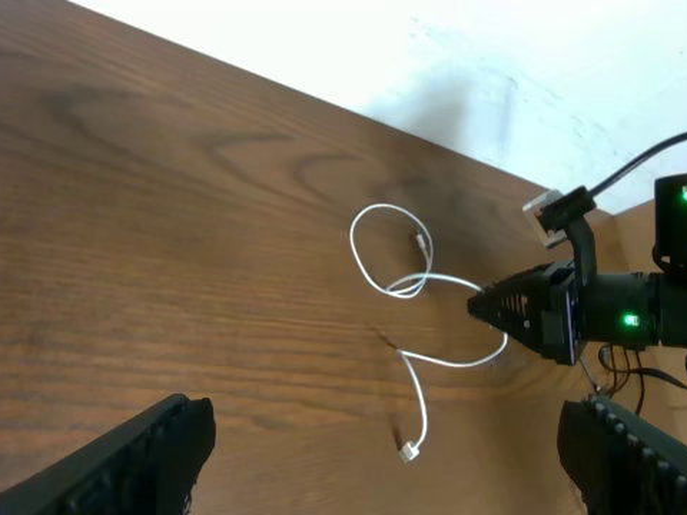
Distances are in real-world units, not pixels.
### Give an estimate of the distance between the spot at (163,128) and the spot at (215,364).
Approx. 206 mm

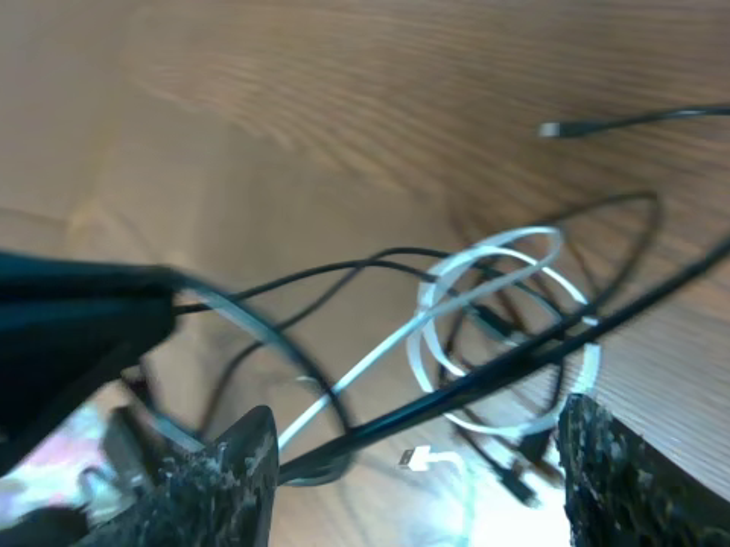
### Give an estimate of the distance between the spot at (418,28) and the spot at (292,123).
Approx. 165 mm

